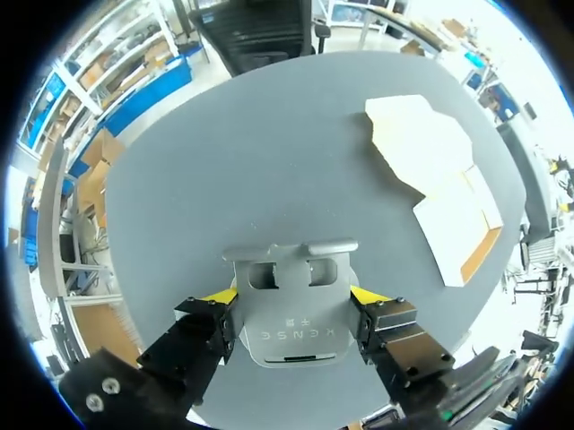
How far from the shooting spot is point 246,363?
0.658 ft

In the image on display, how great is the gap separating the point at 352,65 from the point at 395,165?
0.325m

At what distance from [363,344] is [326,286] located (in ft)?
0.124

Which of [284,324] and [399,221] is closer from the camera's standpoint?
[284,324]

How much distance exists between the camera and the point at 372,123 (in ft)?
0.929

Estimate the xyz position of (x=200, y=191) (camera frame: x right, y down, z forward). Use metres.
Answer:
(-0.142, -0.046, 0.254)

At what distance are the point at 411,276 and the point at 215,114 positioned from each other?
0.426m

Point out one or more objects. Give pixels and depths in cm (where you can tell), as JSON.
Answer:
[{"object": "grey metal phone stand", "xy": [289, 270], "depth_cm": 9.6}, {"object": "box", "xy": [448, 192]}]

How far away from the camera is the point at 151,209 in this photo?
24.8 cm

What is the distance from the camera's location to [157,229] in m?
0.241

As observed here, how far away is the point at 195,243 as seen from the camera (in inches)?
9.35

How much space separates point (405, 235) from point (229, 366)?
0.320 meters

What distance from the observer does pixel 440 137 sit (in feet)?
0.787

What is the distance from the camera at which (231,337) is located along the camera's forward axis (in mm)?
79

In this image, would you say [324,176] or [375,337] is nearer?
[375,337]

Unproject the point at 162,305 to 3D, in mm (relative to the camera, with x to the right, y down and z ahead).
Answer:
(-204, 129, 215)

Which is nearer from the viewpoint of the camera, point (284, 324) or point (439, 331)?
point (284, 324)

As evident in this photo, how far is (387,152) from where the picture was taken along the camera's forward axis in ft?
0.728
